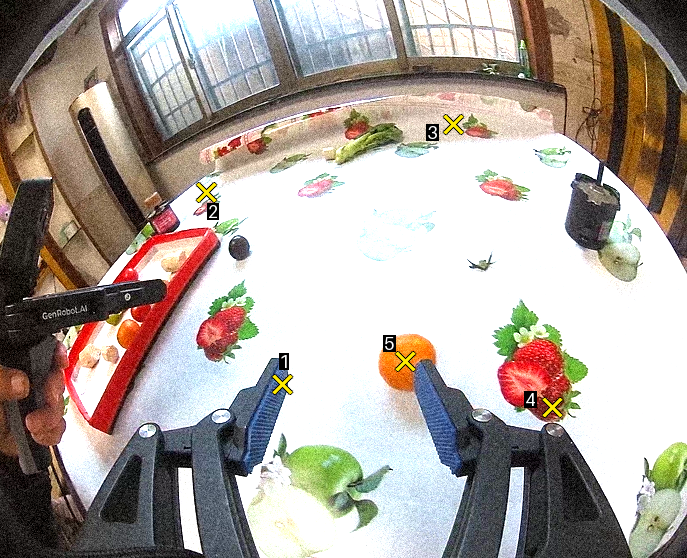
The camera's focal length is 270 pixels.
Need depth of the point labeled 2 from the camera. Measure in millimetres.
574 mm
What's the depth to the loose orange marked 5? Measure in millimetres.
143 mm
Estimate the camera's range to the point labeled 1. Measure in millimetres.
108 mm
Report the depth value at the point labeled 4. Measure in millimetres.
117 mm
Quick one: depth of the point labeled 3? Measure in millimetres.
481 mm
